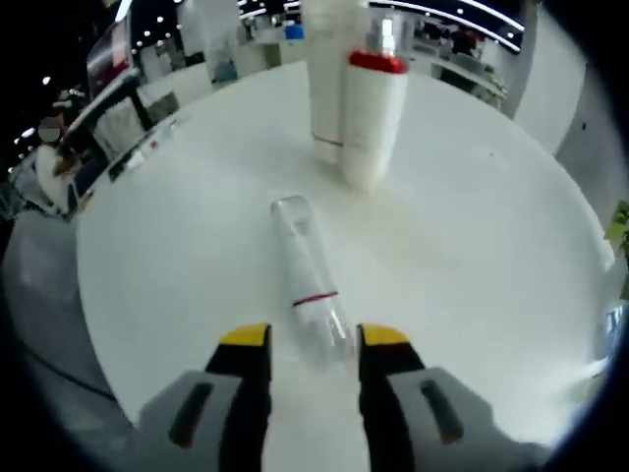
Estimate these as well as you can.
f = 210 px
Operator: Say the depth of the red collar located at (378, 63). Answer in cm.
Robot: Roughly 9.1 cm from the viewpoint.
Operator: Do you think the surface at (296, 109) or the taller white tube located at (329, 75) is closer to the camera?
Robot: Looks like the taller white tube located at (329, 75).
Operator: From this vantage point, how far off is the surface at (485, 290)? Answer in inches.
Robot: Estimated at 5.2 in.
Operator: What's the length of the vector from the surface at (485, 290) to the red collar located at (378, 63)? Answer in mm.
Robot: I'd say 199 mm.
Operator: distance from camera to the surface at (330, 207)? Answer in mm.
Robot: Around 184 mm.
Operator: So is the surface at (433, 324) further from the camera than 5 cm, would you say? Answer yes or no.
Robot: Yes
